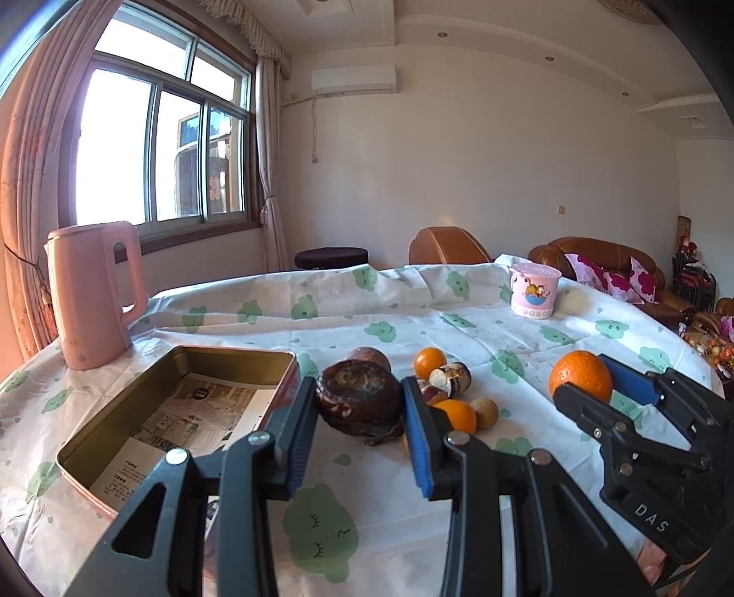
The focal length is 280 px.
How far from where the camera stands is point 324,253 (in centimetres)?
219.8

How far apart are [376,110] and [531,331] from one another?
2578 mm

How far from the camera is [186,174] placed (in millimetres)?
1397

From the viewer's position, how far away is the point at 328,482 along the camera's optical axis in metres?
0.166

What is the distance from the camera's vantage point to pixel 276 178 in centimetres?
215.9

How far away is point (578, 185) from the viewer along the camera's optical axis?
2.031m

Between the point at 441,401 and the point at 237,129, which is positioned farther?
the point at 237,129

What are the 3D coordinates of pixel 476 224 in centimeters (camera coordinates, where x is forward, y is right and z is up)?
(236.6, 109.6, 83.6)

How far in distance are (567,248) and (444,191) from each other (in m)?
1.305

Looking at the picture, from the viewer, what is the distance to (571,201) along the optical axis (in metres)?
2.111

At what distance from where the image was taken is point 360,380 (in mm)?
107

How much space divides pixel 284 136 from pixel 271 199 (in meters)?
0.740

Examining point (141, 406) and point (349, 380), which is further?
point (141, 406)

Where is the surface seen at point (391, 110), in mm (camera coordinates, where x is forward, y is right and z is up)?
(2087, 297, 1886)

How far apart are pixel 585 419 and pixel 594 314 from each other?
0.408 meters

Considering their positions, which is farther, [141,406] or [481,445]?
[141,406]

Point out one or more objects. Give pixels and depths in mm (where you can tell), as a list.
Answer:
- tin (115, 413)
- dark wrinkled fruit (358, 397): 100 mm
- pink kettle (92, 294)

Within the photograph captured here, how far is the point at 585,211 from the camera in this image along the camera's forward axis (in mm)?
2112
